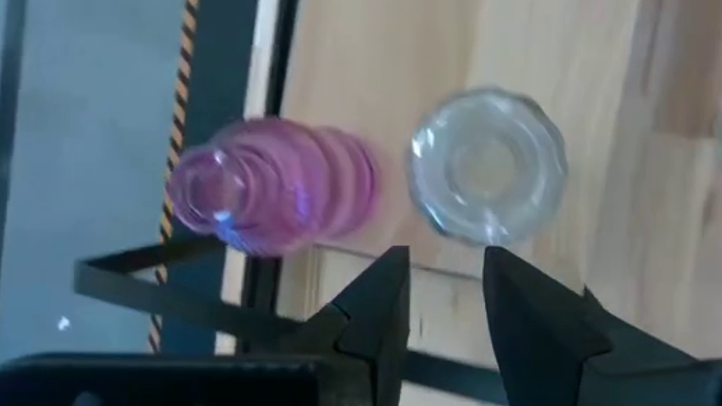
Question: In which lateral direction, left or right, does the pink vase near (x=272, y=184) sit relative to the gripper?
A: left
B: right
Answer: A

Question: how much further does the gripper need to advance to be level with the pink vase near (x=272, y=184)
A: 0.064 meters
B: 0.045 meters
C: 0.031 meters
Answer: A

